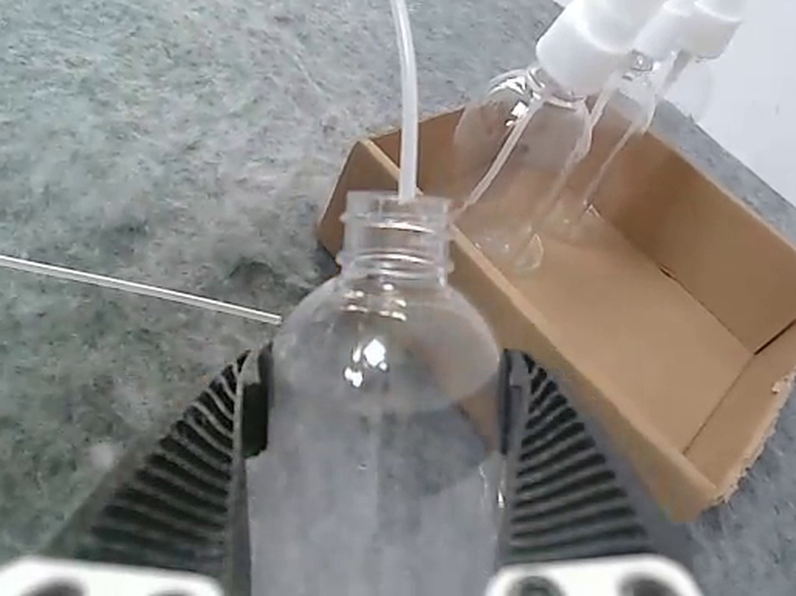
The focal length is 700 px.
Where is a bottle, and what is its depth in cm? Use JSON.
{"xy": [375, 480], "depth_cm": 11.5}
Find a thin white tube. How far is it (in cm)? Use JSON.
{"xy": [82, 277], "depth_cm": 22.2}
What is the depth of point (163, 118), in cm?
28.0
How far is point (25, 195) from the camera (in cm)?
23.6
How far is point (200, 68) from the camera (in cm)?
30.7
